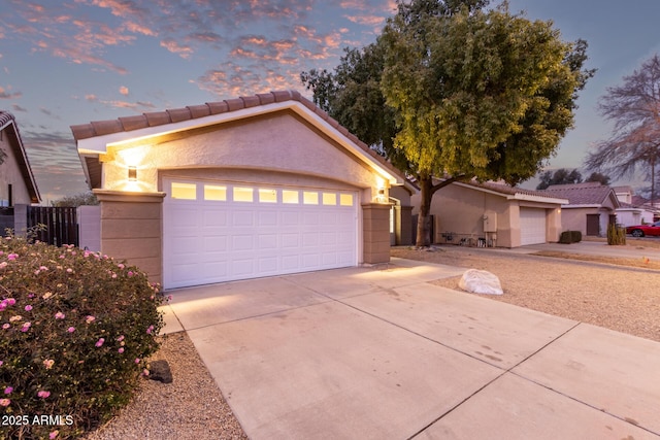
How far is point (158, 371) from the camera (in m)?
3.00
